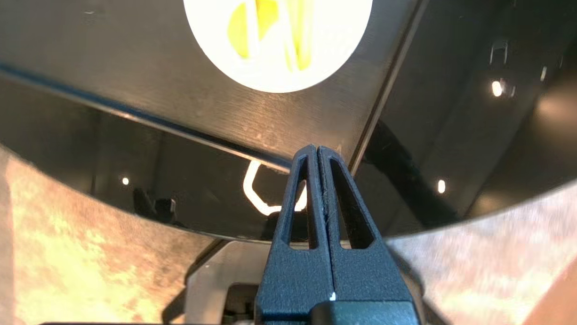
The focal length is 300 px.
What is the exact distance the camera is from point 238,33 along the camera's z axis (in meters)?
0.240

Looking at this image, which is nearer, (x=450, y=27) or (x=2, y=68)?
(x=450, y=27)

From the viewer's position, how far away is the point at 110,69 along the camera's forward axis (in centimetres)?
26.7

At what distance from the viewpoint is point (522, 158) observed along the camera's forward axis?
0.254 meters

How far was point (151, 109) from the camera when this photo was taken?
0.902 ft

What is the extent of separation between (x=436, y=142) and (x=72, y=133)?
33.8 cm

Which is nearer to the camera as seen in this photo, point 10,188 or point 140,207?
point 140,207

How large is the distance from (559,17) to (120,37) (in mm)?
345

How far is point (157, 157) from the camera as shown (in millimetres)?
290

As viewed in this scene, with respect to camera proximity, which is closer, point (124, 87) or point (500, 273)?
point (124, 87)

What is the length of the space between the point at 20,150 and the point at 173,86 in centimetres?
18.4

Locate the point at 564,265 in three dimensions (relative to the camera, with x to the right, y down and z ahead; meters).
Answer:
(0.692, 0.258, 0.735)

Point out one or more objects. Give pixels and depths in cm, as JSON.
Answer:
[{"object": "dish", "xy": [277, 39], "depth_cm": 23.9}]

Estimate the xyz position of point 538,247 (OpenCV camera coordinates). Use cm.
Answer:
(62.4, 21.1, 73.4)

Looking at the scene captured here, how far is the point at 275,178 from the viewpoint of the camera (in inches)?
11.13

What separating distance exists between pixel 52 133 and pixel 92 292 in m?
0.880

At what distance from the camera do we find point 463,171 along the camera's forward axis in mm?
263

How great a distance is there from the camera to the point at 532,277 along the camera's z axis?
2.490 ft
